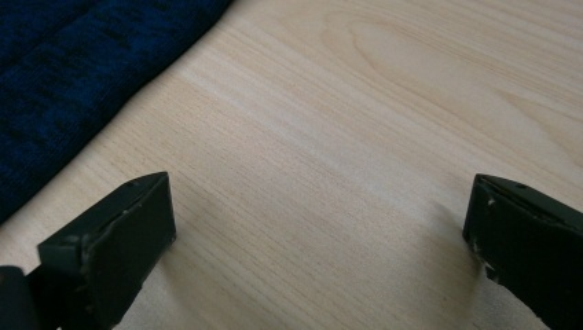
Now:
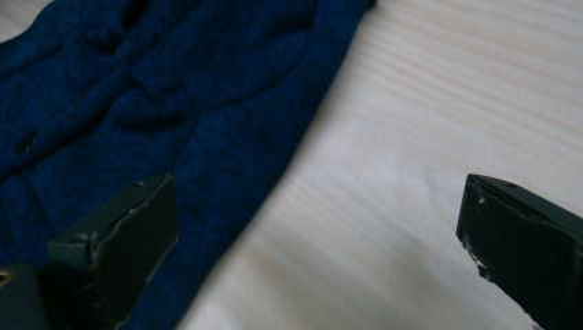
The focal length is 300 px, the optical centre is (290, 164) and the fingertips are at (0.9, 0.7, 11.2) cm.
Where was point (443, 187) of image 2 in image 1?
[363, 35]
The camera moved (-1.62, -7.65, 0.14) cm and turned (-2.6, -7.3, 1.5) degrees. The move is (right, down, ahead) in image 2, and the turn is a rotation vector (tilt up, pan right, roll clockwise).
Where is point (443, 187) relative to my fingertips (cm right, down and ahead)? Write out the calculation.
Match in image 1: (363, 35)
Lens distortion: small
Without the rotation = (363, 35) rotated by (2.6, 7.3, -1.5) degrees = (403, 10)
Parallax in y = 10 - 187 = -177 px
Pixels from centre = 10 - 164 = -154 px
Depth = (focal length * move down - pixels from centre * move ahead) / parallax = (300 * (-7.65) - (-154) * 0.14) / (-177) = (-2295 - (-21.56)) / (-177) = -2273.44 / (-177) = 12.8 cm
Right of the camera = (x - centre x) * depth / focal length = (443 - 290) * 12.8 / 300 = 6.5 cm
Down from the camera = (y - centre y) * depth / focal length = (187 - 164) * 12.8 / 300 = 1.0 cm
From the fingertips = (right, down, depth) - fingertips = (6.5, 1.0, 12.8) - (0.9, 0.7, 11.2) = (5.6, 0.3, 1.6) cm
If I closed now, would that point be between the fingertips? no
